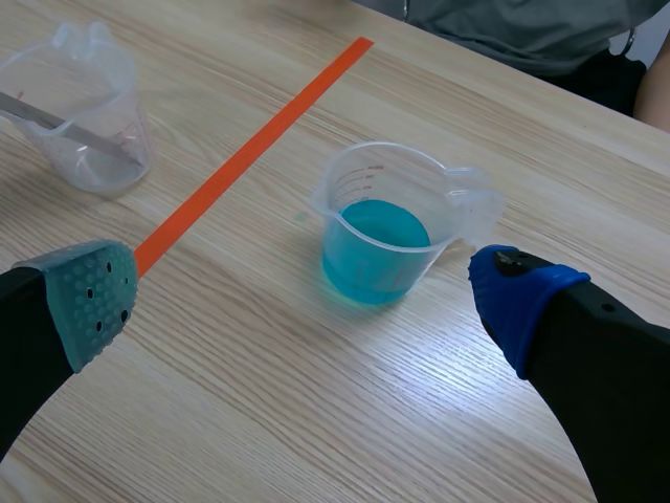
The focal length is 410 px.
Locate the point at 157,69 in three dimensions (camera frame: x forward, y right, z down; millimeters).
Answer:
(421, -191, -186)

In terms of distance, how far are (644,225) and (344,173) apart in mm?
299

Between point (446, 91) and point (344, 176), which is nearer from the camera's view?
point (344, 176)

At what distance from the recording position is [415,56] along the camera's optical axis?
47.8 centimetres

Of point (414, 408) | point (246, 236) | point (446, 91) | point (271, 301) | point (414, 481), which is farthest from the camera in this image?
point (446, 91)

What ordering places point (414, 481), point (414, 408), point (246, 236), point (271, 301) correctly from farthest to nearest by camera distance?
point (246, 236)
point (271, 301)
point (414, 408)
point (414, 481)

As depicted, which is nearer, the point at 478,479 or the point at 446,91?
the point at 478,479

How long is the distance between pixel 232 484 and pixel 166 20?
1.576 feet

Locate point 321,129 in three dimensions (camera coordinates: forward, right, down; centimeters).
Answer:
(40.0, -1.9, -11.7)

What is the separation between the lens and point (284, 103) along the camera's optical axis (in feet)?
1.36

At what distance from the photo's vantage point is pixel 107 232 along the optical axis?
31.9 centimetres

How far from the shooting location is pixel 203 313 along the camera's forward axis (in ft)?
0.96

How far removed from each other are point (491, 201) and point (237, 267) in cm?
19.2

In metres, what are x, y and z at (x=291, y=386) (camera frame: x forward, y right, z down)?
(0.275, -0.034, 0.092)

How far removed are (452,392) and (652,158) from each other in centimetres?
35.1

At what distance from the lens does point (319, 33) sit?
0.48 meters

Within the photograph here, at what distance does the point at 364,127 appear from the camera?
408mm

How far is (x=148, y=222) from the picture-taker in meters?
0.33

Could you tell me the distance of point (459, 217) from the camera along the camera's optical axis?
0.28 m

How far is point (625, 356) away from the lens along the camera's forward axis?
66 mm

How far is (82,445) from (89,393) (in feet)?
0.10

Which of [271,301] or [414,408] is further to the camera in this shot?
[271,301]

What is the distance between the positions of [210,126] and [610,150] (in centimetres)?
41.1
